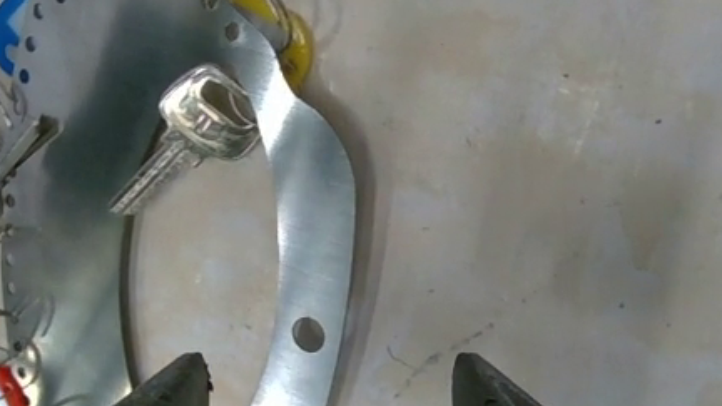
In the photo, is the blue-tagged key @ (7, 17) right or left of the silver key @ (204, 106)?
Left.
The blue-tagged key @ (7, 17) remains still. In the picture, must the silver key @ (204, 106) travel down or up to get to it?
Up.
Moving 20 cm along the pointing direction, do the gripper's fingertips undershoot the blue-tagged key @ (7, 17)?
No.
